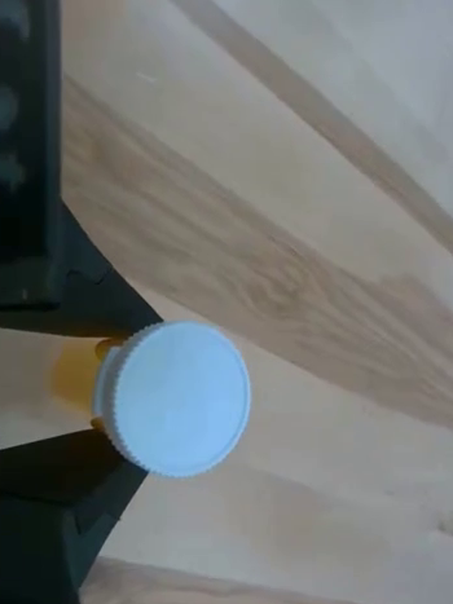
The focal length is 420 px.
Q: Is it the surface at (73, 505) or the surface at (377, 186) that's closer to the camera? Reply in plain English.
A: That's the surface at (73, 505).
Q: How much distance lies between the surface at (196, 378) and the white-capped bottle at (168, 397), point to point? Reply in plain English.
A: Close to 0.6 centimetres.
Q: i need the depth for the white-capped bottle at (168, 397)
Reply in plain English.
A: Around 6.8 centimetres.
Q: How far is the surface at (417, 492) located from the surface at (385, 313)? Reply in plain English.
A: Just about 9.9 centimetres.
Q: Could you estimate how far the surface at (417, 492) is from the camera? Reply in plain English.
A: Estimated at 21.4 centimetres.
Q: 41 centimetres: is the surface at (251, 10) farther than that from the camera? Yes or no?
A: No.
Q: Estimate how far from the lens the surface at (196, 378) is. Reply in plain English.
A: I'd estimate 7.1 centimetres.
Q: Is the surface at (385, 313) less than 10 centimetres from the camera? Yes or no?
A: No.
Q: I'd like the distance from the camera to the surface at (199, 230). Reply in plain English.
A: Close to 15.3 centimetres.
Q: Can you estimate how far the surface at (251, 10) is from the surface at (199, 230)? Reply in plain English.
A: They're about 8.7 centimetres apart.
